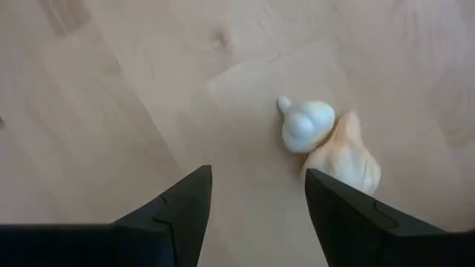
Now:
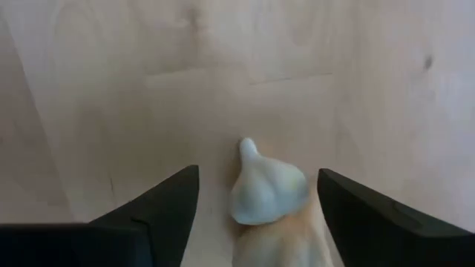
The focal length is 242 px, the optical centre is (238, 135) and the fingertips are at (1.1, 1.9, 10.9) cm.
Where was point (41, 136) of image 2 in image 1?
[160, 140]
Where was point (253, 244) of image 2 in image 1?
[310, 161]
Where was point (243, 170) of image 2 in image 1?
[286, 116]
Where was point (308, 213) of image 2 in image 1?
[343, 126]
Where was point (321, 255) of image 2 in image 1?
[363, 153]
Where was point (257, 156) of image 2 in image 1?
[291, 106]
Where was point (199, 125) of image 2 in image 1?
[247, 99]
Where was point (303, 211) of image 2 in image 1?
[339, 128]
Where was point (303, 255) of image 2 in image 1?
[346, 154]
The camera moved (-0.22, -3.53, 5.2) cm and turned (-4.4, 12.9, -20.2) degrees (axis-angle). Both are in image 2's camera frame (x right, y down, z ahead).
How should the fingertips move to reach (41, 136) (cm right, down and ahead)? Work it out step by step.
Same point in image 1: (160, 140)
Lens distortion: small
Corrected for the turn = (160, 140) rotated by (4.4, -12.9, 20.2) degrees = (101, 81)
Disparity in x = 101 - 41 = 60 px
Pixels from centre = 101 - 238 = -137 px
Depth = (focal length * move right - pixels from centre * move ahead) / disparity = (242 * (-0.22) - (-137) * 5.2) / 60 = (-53.24 - (-712.4)) / 60 = 659.16 / 60 = 11.0 cm
Right of the camera ≈ -9.1 cm
Down from the camera ≈ 0.0 cm
Offset = (right, down, depth) - fingertips = (-9.1, 0.0, 11.0) - (1.1, 1.9, 10.9) = (-10.2, -1.9, 0.1) cm
Between the fingers? no
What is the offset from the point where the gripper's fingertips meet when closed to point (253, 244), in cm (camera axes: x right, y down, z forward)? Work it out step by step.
Same point in image 1: (310, 161)
Lens distortion: small
Corrected for the turn = (310, 161) rotated by (4.4, -12.9, 20.2) degrees = (245, 155)
Disparity in y = 155 - 244 = -89 px
Pixels from centre = 155 - 135 = 20 px
Depth = (focal length * move down - pixels from centre * move ahead) / disparity = (242 * (-3.53) - 20 * 5.2) / (-89) = (-854.26 - 104) / (-89) = -958.26 / (-89) = 10.8 cm
Right of the camera = (x - centre x) * depth / focal length = (253 - 238) * 10.8 / 242 = 0.7 cm
Down from the camera = (y - centre y) * depth / focal length = (244 - 135) * 10.8 / 242 = 4.9 cm
Offset = (right, down, depth) - fingertips = (0.7, 4.9, 10.8) - (1.1, 1.9, 10.9) = (-0.4, 3.0, -0.1) cm
Between the fingers? no
